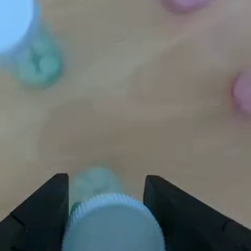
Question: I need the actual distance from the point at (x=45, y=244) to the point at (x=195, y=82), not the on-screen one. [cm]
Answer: Estimated: 11 centimeters.

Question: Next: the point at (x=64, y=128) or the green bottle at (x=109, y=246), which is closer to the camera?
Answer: The nearer one is the green bottle at (x=109, y=246).

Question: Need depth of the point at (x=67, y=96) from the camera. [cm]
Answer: It's 15 centimeters away.

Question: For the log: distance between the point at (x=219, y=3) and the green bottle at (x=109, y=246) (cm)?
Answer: About 12 centimeters.

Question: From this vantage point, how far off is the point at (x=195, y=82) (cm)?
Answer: That's 15 centimeters.

